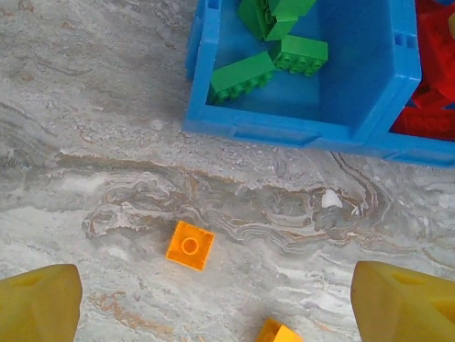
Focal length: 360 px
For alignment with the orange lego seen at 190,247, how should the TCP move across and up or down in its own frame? It's 1.9 cm left and 12.6 cm down in the gripper's frame.
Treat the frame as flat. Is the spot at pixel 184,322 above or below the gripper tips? The spot at pixel 184,322 appears below the gripper tips in the frame.
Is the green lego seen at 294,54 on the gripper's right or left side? I'd say right.
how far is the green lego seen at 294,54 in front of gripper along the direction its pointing 27.4 cm along the approach axis.
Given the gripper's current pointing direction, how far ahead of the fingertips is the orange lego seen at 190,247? Something like 15.8 cm.
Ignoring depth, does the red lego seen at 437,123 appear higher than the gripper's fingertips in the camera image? Yes.
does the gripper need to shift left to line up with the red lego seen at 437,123 no
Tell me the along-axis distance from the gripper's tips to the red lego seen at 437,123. Approx. 27.1 cm.
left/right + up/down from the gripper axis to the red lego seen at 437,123 The sideways and vertical offset from the gripper's axis to the red lego seen at 437,123 is 22.6 cm right and 6.2 cm down.
